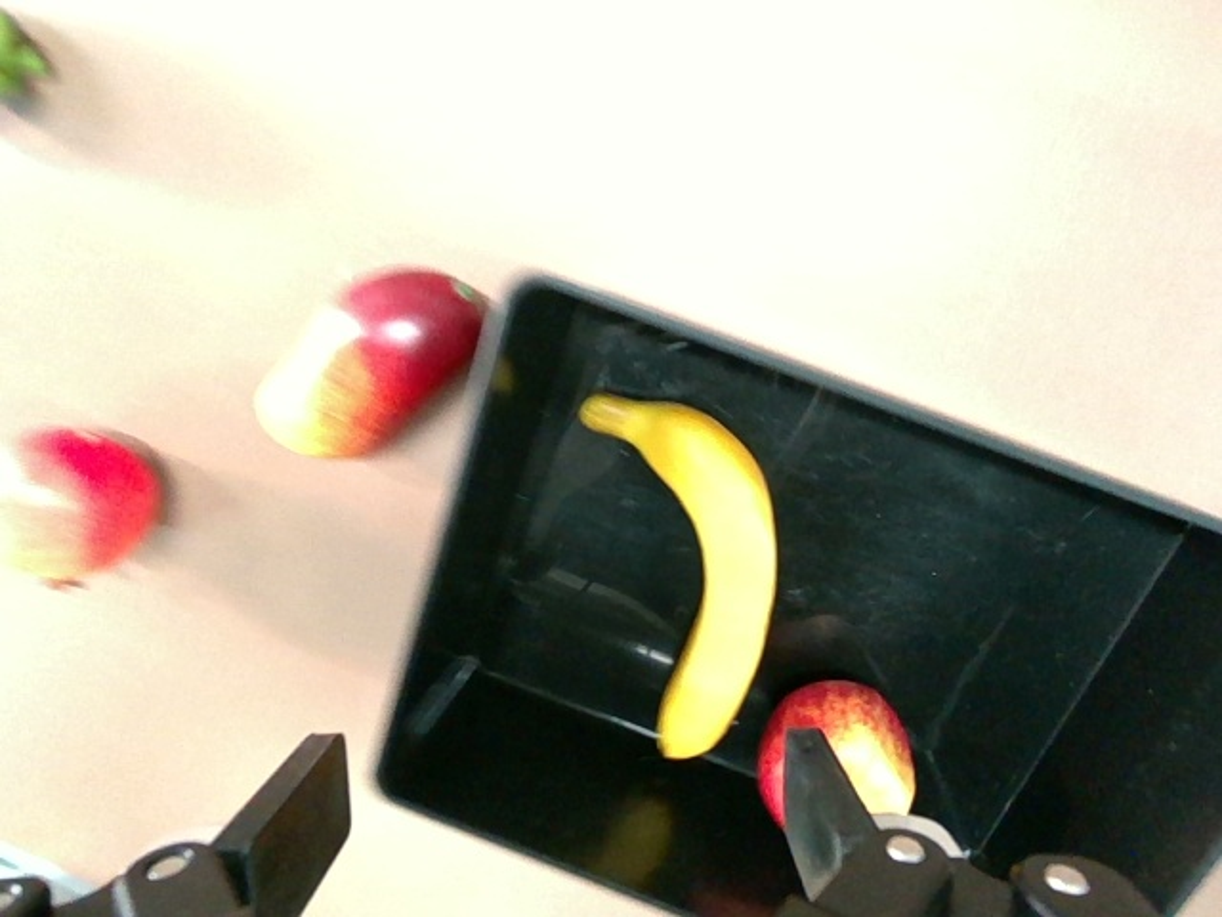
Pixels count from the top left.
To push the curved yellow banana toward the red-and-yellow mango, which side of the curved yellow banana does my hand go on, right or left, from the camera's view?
Right.

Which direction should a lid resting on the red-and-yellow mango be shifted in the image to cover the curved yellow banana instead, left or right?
Right.

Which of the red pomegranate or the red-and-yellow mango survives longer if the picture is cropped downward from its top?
The red pomegranate.

